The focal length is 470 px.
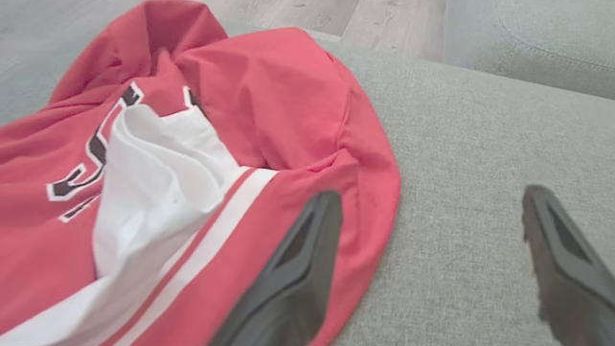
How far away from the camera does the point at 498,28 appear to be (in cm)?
61.7

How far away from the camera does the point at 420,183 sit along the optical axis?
0.887ft

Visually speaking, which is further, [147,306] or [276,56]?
[276,56]

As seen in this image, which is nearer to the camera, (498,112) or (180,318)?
(180,318)

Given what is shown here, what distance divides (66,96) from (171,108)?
0.07 metres

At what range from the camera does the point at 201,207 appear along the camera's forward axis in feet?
0.51

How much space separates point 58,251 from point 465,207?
0.19 meters

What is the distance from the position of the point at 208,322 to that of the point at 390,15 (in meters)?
1.37

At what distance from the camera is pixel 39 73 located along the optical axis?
0.37 metres

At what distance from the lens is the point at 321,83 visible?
27.4cm

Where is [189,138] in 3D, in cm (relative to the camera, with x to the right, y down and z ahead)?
(-5.2, -1.6, 23.5)

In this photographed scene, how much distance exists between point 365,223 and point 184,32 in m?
0.16

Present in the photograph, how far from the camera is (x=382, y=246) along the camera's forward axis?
225 millimetres

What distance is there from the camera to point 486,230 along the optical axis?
9.55 inches

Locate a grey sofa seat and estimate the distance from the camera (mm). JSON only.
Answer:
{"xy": [581, 16], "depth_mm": 595}

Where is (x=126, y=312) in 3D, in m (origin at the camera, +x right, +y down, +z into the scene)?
(-0.063, 0.051, 0.190)

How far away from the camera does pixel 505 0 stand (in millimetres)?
662
